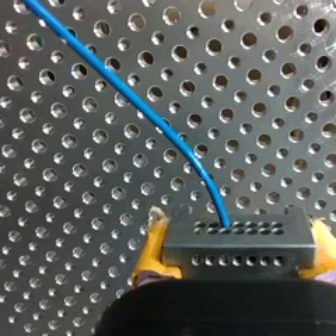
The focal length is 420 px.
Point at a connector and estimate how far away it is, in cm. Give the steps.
Location: (238, 233)
Edge pixels: (163, 251), (312, 241)
Size in the image = √((312 − 163)² + (251 − 241)²) = 149 px
Physical size ≈ 4.3 cm
Distance from the camera = focal length × physical size ÷ size in the image = 420 × 4.3 ÷ 149 = 12.1 cm
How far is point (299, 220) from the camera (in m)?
0.130
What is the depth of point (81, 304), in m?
0.316
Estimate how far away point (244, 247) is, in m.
0.118
